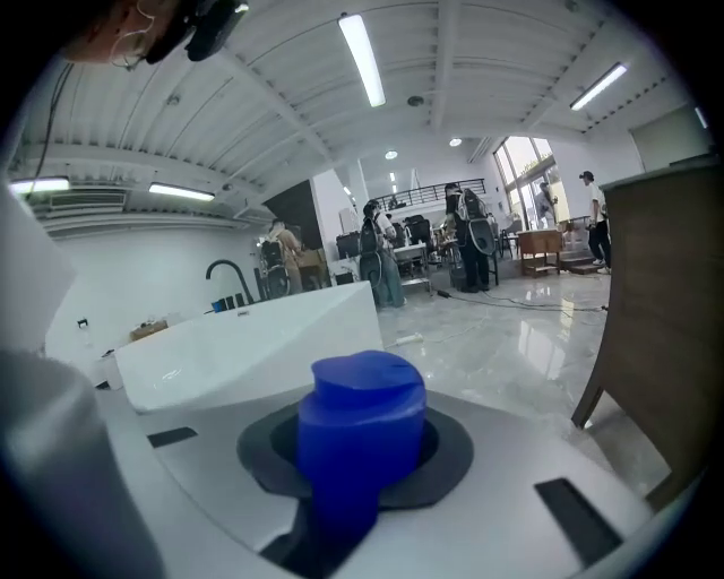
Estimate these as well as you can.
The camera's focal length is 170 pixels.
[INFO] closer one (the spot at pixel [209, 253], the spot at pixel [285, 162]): The spot at pixel [285, 162]
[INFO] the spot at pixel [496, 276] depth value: 2.19 meters
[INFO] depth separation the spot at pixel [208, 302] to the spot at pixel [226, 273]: 0.55 meters
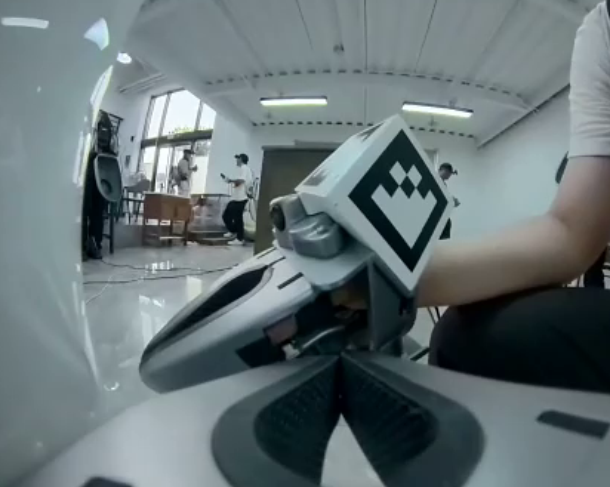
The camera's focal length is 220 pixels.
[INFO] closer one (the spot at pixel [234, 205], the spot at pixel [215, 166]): The spot at pixel [234, 205]
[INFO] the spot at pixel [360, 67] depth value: 2.73 meters
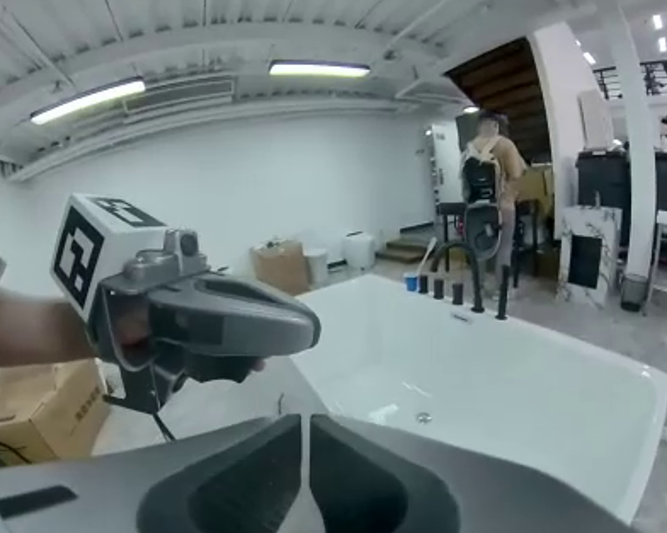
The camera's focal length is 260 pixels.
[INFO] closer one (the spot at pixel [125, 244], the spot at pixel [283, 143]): The spot at pixel [125, 244]
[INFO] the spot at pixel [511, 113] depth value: 3.18 meters
